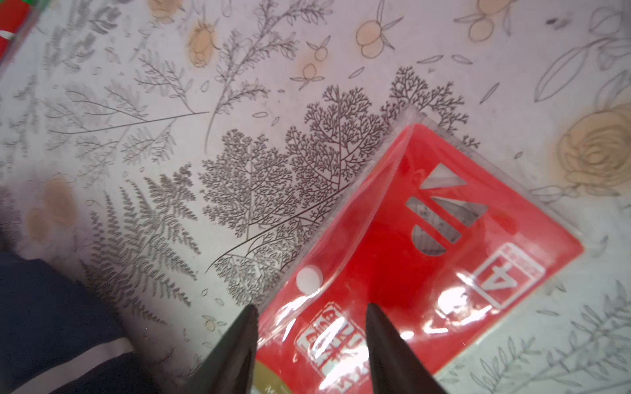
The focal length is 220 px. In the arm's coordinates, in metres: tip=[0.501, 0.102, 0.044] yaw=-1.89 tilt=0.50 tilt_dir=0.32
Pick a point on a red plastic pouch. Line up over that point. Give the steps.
Red plastic pouch: at (426, 231)
Going straight down, the gripper lands at: (320, 296)
Offset right in the picture ≈ 0.048 m
Offset up in the picture ≈ 0.035 m
Picture right, in the arm's axes = (cos(yaw), sin(yaw)) = (cos(-1.89), sin(-1.89)) = (-0.314, -0.949)
Picture up, in the arm's axes = (-sin(yaw), cos(yaw)) = (0.949, -0.314)
Move = offset right × picture right + offset up × picture up = 0.048 × (-0.314, -0.949) + 0.035 × (0.949, -0.314) = (0.018, -0.057) m
Goal = tip + move = (0.501, 0.102) + (0.018, -0.057) = (0.519, 0.045) m
Length of the move = √(0.018² + (-0.057)²) = 0.060 m
Lined up already (within 0.02 m)? 0.060 ≥ 0.02, so no
